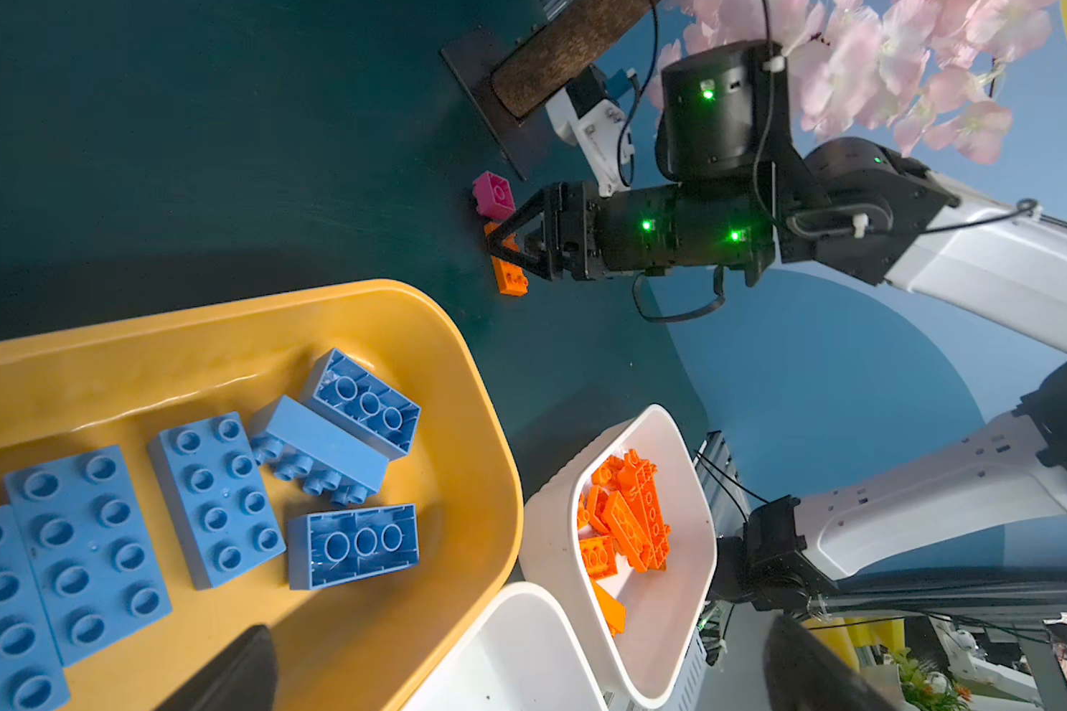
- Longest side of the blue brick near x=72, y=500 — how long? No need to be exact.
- Roughly 6 cm.
